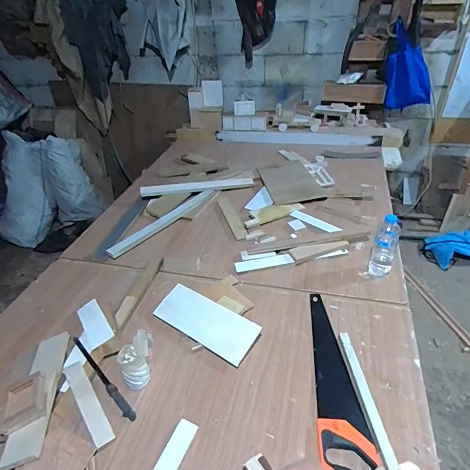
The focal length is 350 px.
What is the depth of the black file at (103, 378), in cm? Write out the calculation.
Endpoints: (73, 338), (133, 421)
Physical size ≈ 26.2 cm
Apparent size = √((133 - 73)² + (421 - 338)²) = 102 px
Distance = focal length · physical size / apparent size = 350 · 26.2 / 102 = 89.9 cm
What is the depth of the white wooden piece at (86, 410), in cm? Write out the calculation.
Endpoints: (71, 365), (106, 444)
Physical size ≈ 20.4 cm
Apparent size = √((106 - 71)² + (444 - 365)²) = 86 px
Distance = focal length · physical size / apparent size = 350 · 20.4 / 86 = 83.0 cm
